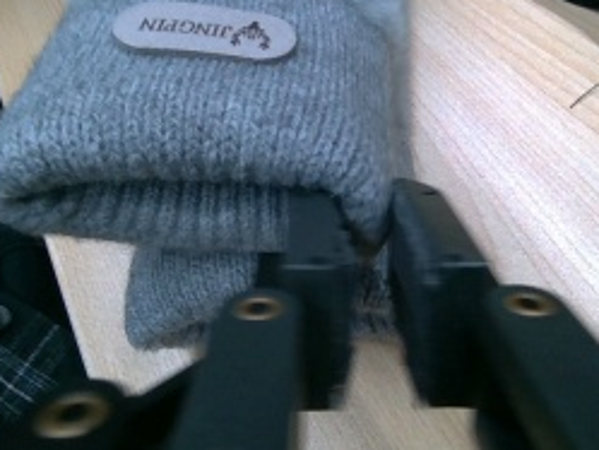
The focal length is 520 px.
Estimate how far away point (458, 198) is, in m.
0.17
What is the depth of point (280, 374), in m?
0.06
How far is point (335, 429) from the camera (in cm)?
13.8
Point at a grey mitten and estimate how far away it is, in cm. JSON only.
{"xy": [155, 140], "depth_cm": 8.5}
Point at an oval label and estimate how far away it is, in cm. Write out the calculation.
Position in the image: (162, 25)
Edge pixels: (114, 22), (294, 37)
Apparent size = sqrt((294 - 114)**2 + (37 - 22)**2) = 181 px
True size ~ 3.3 cm
Depth = focal length * true size / apparent size = 520 * 3.3 / 181 = 9.5 cm
